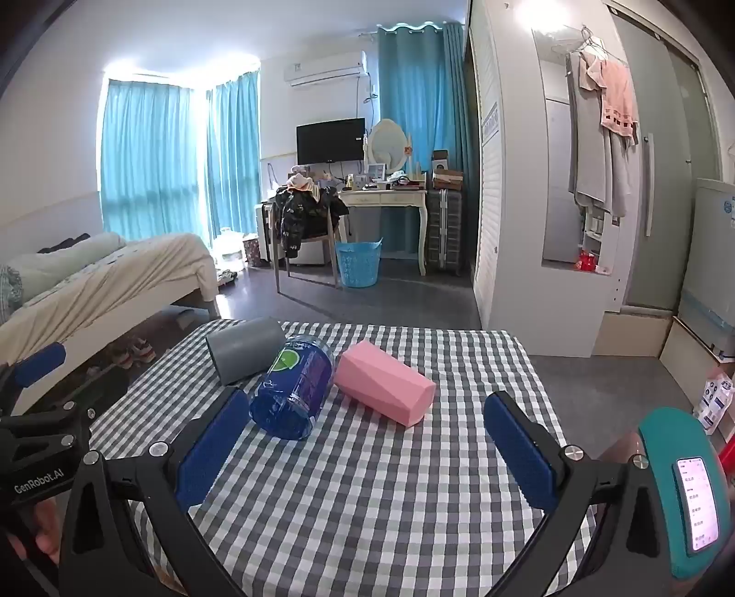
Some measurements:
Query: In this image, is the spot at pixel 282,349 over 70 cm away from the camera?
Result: no
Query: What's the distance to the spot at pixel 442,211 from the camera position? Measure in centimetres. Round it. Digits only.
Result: 210
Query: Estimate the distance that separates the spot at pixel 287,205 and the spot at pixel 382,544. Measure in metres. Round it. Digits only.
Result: 1.79
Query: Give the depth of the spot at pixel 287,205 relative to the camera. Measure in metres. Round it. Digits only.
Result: 1.66
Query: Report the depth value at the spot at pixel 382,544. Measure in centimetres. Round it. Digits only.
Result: 16
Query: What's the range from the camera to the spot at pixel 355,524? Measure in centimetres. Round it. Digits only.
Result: 18
